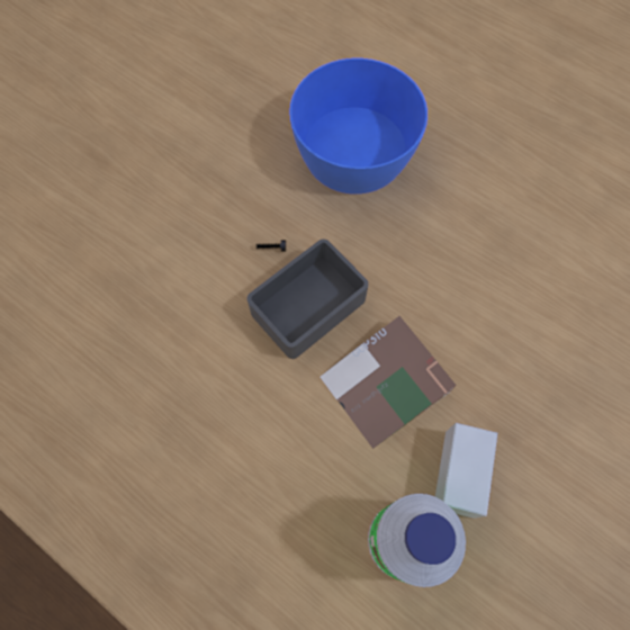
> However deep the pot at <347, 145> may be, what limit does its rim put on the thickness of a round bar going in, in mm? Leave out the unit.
125
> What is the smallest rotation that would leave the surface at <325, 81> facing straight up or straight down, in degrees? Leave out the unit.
81
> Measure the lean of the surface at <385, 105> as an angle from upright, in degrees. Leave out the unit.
16
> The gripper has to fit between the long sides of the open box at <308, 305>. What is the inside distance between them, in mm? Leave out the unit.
56
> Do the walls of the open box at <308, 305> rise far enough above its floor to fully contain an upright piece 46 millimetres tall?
No.
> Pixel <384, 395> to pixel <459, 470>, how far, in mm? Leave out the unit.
89
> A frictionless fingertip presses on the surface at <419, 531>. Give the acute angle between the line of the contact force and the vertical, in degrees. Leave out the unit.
0
